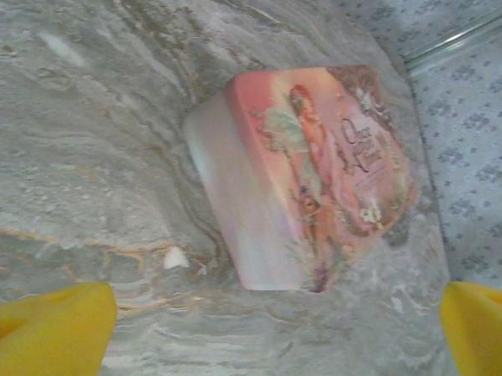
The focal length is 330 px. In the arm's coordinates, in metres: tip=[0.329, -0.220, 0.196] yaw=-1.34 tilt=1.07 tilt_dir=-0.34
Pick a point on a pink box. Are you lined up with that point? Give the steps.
Pink box: at (302, 163)
Spot straight below the gripper: (82, 305)
Error right in the image ~ 0.118 m
Error up in the image ~ 0.109 m
Image right, in the arm's axes = (cos(yaw), sin(yaw)) = (cos(-1.34), sin(-1.34)) = (0.229, -0.973)
Image up, in the arm's axes = (-sin(yaw), cos(yaw)) = (0.973, 0.229)
Move = error right * image right + error up * image up = 0.118 * (0.229, -0.973) + 0.109 * (0.973, 0.229) = (0.133, -0.090) m
Target = tip + move = (0.329, -0.220) + (0.133, -0.090) = (0.462, -0.310) m
Length of the move = sqrt(0.133**2 + (-0.090)**2) = 0.161 m
Lined up (within 0.02 m)? 0.161 >= 0.02, so no
